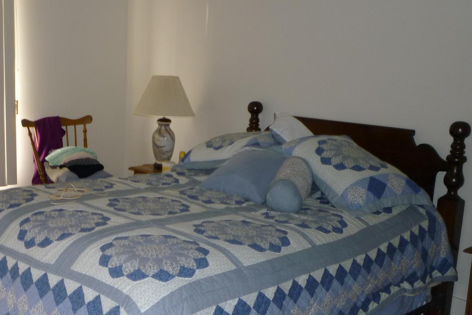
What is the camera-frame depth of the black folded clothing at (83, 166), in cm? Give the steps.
Edges: (62, 165), (103, 168)
Actual size across the line of sight ≈ 26.3 cm
Size in pixels = sqrt((103 - 62)^2 + (168 - 165)^2) = 41 px
Focal length ≈ 610 px
Depth = focal length * actual size / size in pixels = 610 * 26.3 / 41 = 391.3 cm
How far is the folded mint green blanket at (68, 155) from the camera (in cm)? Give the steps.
Edges: (44, 160), (93, 151)
Actual size across the line of sight ≈ 33.2 cm
Size in pixels = sqrt((93 - 44)^2 + (160 - 151)^2) = 50 px
Depth = focal length * actual size / size in pixels = 610 * 33.2 / 50 = 405.0 cm
